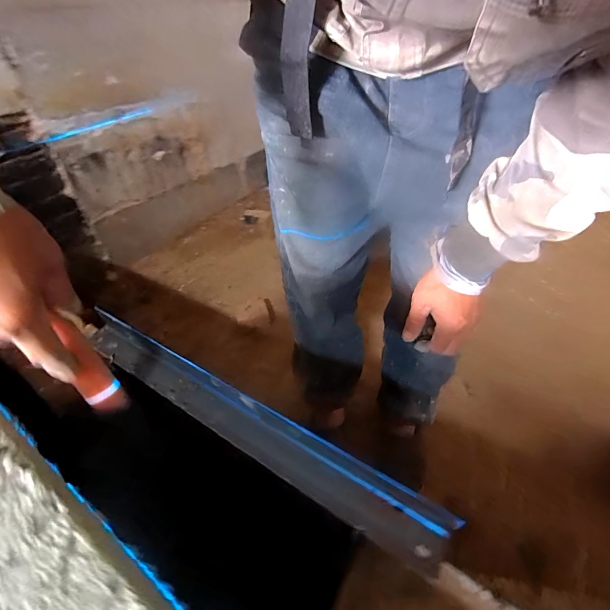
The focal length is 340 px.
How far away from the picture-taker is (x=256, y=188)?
2.125 metres

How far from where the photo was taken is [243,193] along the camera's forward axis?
2.024m

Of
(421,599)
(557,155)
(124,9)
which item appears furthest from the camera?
(124,9)

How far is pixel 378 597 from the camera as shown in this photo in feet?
0.834

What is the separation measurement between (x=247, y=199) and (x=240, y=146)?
0.322m

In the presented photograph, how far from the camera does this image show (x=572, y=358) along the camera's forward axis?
1.091 meters

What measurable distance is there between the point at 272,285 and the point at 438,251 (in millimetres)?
1002

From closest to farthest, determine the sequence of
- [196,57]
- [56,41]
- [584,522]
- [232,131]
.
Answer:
[584,522]
[56,41]
[196,57]
[232,131]

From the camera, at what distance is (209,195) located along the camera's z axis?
185.7 cm

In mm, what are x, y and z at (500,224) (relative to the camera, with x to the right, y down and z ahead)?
(212, -87, 368)

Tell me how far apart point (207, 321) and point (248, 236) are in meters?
0.557

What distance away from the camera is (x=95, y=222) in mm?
1388

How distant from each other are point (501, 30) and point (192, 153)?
172.8 centimetres

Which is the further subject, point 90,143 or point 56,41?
point 90,143

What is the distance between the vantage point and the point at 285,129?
44.5 cm

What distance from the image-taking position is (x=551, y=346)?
44.60 inches

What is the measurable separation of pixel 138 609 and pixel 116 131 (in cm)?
158.0

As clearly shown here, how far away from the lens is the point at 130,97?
1360 millimetres

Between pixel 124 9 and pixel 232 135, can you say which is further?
pixel 232 135

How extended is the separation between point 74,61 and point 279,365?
125.8cm

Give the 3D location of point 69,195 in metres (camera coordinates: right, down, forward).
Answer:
(-0.893, -0.415, 1.279)

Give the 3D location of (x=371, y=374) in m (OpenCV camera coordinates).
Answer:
(0.202, 0.211, 1.026)

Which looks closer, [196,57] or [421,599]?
[421,599]
